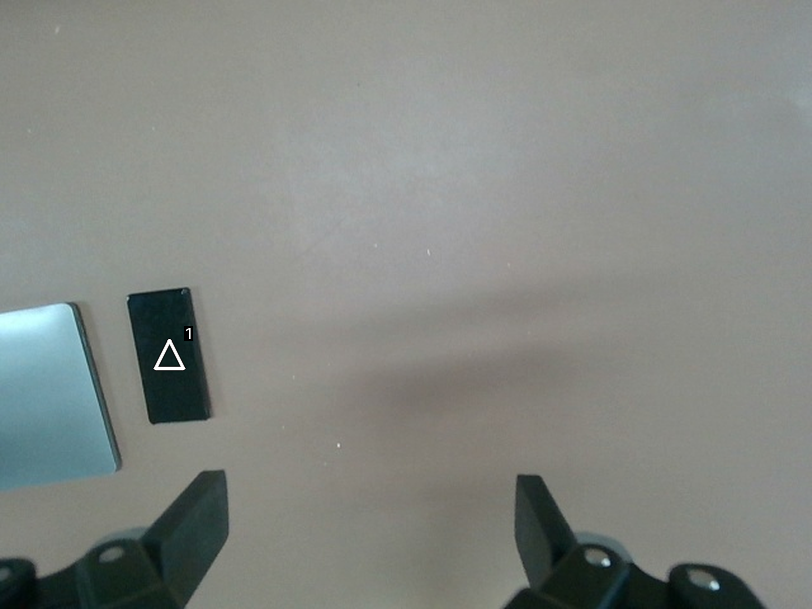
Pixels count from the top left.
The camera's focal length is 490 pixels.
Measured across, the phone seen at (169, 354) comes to 7.7 cm.
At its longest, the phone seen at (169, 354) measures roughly 15.8 cm.
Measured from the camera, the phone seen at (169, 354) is 57.1 cm away.
